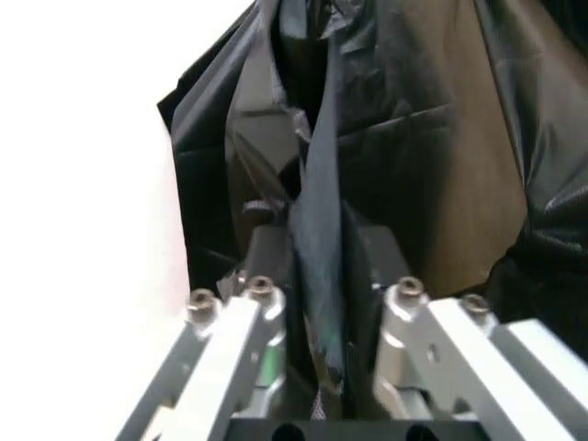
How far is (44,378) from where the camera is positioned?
0.284 m

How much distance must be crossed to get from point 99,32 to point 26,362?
233 mm

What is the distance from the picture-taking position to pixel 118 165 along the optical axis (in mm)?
255

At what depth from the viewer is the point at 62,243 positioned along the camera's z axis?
255 millimetres

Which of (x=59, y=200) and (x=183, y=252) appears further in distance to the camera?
(x=183, y=252)

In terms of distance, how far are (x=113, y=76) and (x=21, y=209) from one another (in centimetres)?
10.9

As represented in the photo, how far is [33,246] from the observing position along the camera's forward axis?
0.247 m

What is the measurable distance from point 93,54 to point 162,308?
0.186 metres

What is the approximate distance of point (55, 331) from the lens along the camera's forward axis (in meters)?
0.275

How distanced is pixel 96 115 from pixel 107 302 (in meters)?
0.134

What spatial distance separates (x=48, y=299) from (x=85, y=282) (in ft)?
0.103

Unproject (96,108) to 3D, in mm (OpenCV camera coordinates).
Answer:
(-158, -70, 236)

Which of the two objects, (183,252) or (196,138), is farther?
(183,252)

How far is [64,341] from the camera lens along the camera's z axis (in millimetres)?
281

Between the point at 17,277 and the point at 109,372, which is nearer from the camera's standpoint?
the point at 17,277

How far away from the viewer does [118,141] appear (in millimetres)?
250

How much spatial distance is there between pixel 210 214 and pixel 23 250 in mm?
155

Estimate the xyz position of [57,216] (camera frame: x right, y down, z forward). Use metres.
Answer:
(-0.199, -0.005, 0.247)

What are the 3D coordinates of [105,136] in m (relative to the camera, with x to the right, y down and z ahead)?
(-0.157, -0.055, 0.245)

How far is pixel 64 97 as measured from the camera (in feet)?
0.741

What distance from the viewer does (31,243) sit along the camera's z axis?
246 mm
